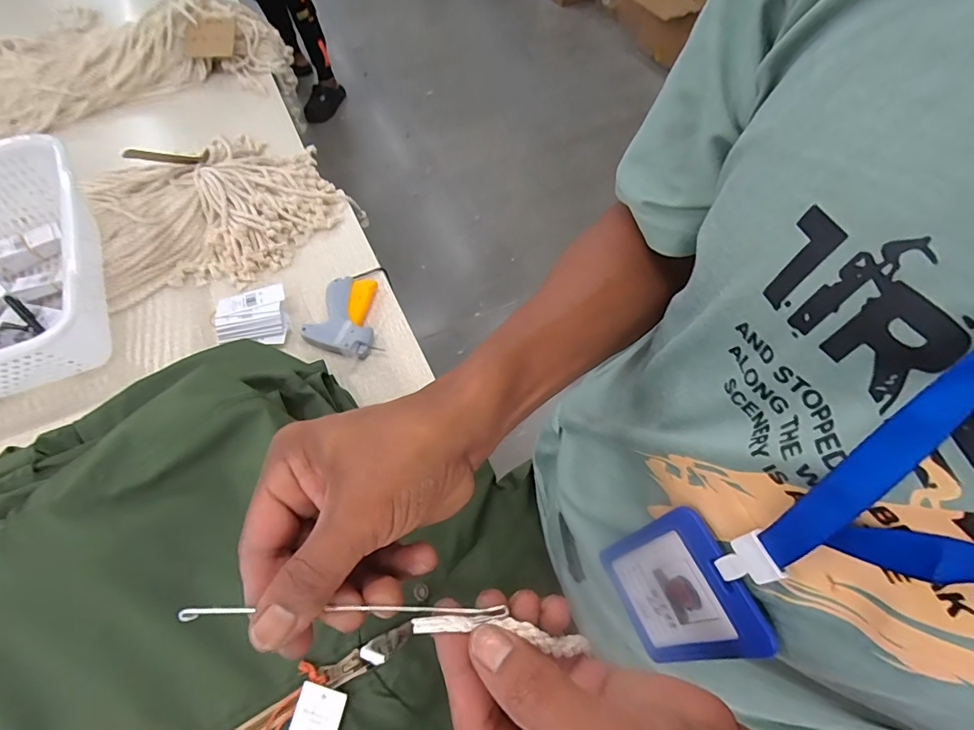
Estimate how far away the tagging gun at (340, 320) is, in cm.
61.0
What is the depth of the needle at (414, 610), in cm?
18.5
